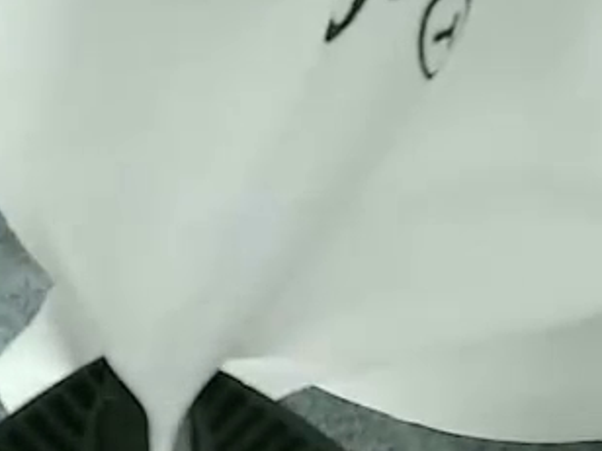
Pick the farther one: pixel (245,18) or pixel (387,366). Reply in plain English. It would be pixel (387,366).
Report the depth value at pixel (425,399). Reply in plain English. Around 189 mm.
How far is pixel (143,22) to pixel (245,18)? Reply in plain English. My estimate is 18 mm.
